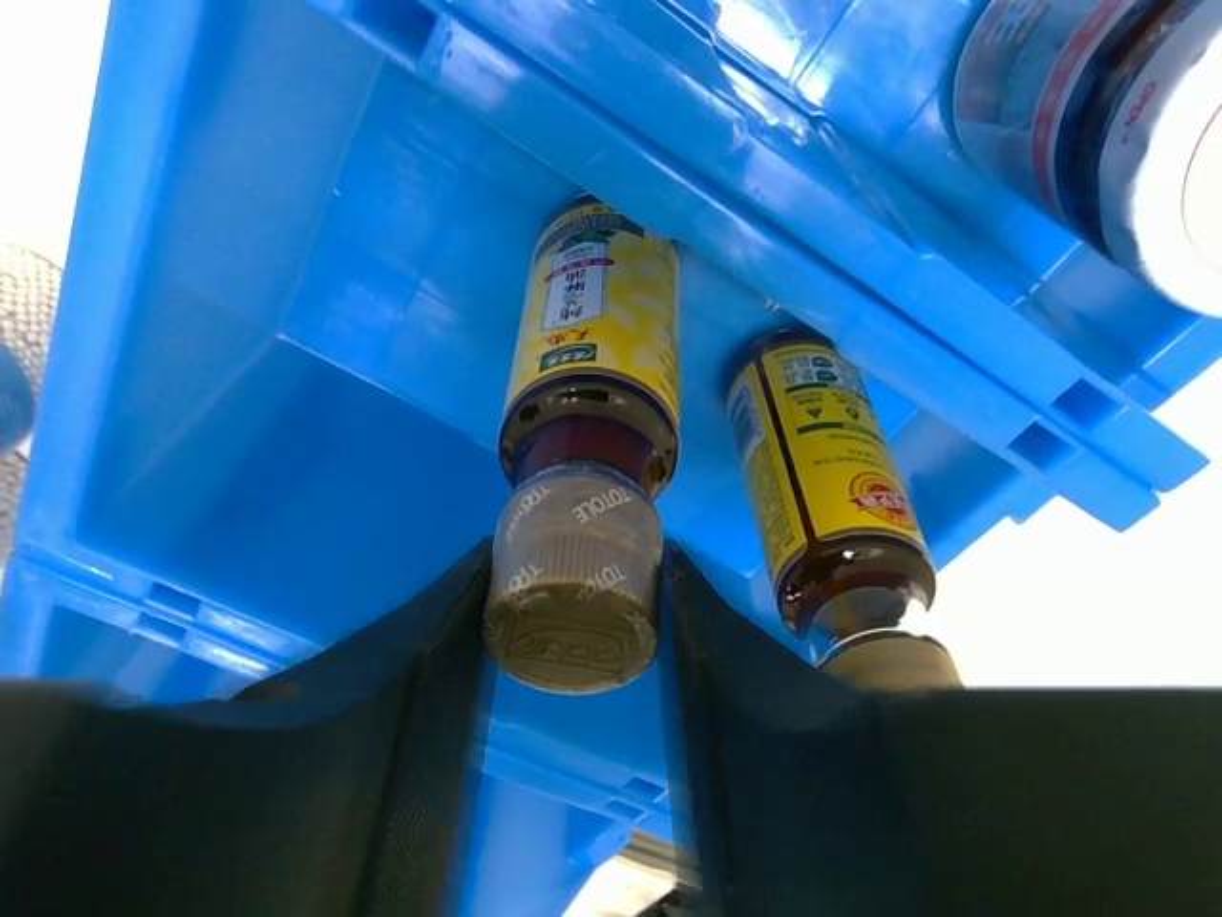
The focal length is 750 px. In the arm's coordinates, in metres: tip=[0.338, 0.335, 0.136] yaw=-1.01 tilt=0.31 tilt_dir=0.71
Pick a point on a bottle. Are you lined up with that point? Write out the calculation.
Bottle: pixel (592, 411)
Going straight down, the gripper lands at: (580, 553)
Gap right in the image ≈ 0.002 m
Gap up in the image ≈ 0.027 m
Image right, in the arm's axes = (cos(yaw), sin(yaw)) = (cos(-1.01), sin(-1.01)) = (0.532, -0.847)
Image up, in the arm's axes = (-sin(yaw), cos(yaw)) = (0.847, 0.532)
Move = gap right * image right + gap up * image up = 0.002 * (0.532, -0.847) + 0.027 * (0.847, 0.532) = (0.024, 0.013) m
Target = tip + move = (0.338, 0.335) + (0.024, 0.013) = (0.362, 0.348) m
Length of the move = sqrt(0.024^2 + 0.013^2) = 0.027 m
Lined up (within 0.02 m)? 0.027 >= 0.02, so no
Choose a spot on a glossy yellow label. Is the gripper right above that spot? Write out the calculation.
Glossy yellow label: pixel (600, 314)
Going straight down, the gripper lands at: (580, 553)
Gap right in the image ≈ 0.001 m
Gap up in the image ≈ 0.036 m
Image right, in the arm's axes = (cos(yaw), sin(yaw)) = (cos(-1.01), sin(-1.01)) = (0.532, -0.847)
Image up, in the arm's axes = (-sin(yaw), cos(yaw)) = (0.847, 0.532)
Move = gap right * image right + gap up * image up = 0.001 * (0.532, -0.847) + 0.036 * (0.847, 0.532) = (0.031, 0.018) m
Target = tip + move = (0.338, 0.335) + (0.031, 0.018) = (0.369, 0.353) m
Length of the move = sqrt(0.031^2 + 0.018^2) = 0.036 m
Lined up (within 0.02 m)? 0.036 >= 0.02, so no
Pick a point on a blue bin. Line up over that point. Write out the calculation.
Blue bin: pixel (325, 182)
Going straight down, the gripper lands at: (580, 553)
Gap right in the image ≈ -0.082 m
Gap up in the image ≈ 0.048 m
Image right, in the arm's axes = (cos(yaw), sin(yaw)) = (cos(-1.01), sin(-1.01)) = (0.532, -0.847)
Image up, in the arm's axes = (-sin(yaw), cos(yaw)) = (0.847, 0.532)
Move = gap right * image right + gap up * image up = -0.082 * (0.532, -0.847) + 0.048 * (0.847, 0.532) = (-0.003, 0.095) m
Target = tip + move = (0.338, 0.335) + (-0.003, 0.095) = (0.335, 0.430) m
Length of the move = sqrt((-0.003)^2 + 0.095^2) = 0.095 m
Lined up before the move (within 0.02 m)? 0.095 >= 0.02, so no
